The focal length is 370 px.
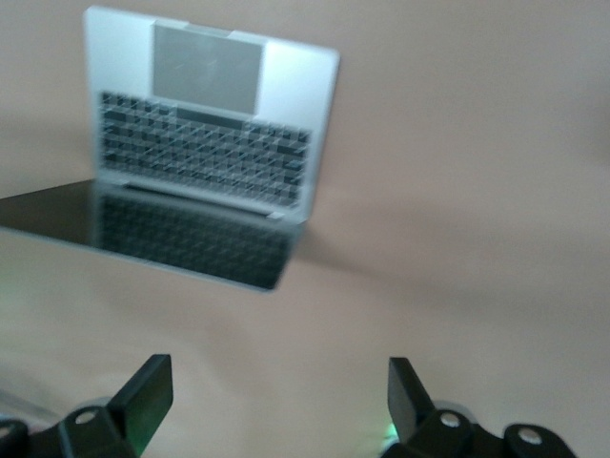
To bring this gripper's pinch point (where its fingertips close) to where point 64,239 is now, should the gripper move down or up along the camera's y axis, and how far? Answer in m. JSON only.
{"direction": "up", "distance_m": 0.051}

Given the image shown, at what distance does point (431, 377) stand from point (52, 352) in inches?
24.97

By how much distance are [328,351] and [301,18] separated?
1.488 ft

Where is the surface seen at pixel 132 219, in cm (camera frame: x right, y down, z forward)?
(-19.0, -1.2, 40.1)

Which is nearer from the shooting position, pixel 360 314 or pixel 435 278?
pixel 435 278

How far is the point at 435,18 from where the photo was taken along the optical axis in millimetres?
400

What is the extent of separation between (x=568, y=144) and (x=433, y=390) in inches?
15.46

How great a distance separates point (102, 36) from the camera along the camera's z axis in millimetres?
440

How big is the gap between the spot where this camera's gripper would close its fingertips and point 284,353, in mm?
435

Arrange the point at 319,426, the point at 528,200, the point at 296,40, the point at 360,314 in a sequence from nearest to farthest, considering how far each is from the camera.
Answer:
the point at 296,40 < the point at 528,200 < the point at 360,314 < the point at 319,426

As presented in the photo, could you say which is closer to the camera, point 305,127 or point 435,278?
point 305,127

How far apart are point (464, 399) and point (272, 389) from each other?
305 millimetres

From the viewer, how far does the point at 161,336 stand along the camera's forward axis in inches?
23.35

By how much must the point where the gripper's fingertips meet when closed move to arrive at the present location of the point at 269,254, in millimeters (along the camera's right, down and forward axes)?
(-28, -35, 216)

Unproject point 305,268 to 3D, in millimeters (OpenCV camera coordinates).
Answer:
(-3, 54, 522)

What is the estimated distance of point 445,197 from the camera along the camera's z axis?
1.526 ft

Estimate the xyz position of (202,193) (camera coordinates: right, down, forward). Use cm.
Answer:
(-14.0, -5.0, 49.4)

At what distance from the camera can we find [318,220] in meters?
0.496

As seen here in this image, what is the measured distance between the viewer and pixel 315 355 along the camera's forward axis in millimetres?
571

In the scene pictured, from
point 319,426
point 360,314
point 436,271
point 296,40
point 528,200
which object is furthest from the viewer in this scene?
point 319,426

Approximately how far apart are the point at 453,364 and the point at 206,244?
1.342 feet

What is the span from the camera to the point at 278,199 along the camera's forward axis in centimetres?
48.5

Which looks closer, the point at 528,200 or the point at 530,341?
the point at 528,200

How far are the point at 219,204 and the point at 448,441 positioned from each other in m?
0.441

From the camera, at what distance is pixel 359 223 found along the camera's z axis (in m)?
0.490

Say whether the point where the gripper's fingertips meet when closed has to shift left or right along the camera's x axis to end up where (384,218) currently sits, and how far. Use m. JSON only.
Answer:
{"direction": "right", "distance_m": 0.112}

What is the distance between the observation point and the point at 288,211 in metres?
0.489
